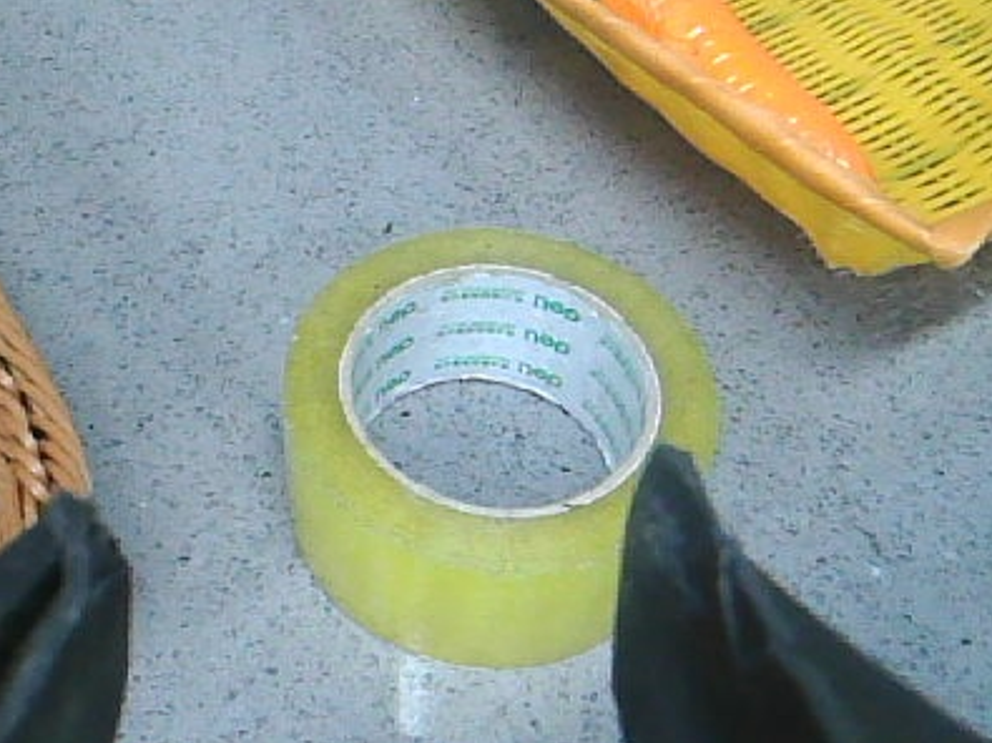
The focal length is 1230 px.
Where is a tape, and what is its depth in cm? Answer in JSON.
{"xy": [458, 581], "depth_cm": 28.3}
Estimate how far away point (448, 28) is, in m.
0.488
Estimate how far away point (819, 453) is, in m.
0.359
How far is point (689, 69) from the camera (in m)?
0.369
